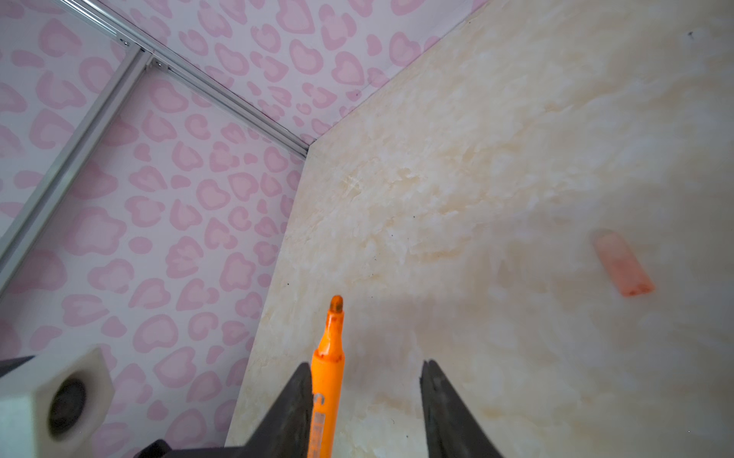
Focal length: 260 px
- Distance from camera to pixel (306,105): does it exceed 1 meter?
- no
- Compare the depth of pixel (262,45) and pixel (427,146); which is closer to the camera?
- pixel (427,146)
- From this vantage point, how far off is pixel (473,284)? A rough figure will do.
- approx. 0.24 meters
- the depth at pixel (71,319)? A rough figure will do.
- approx. 0.45 meters
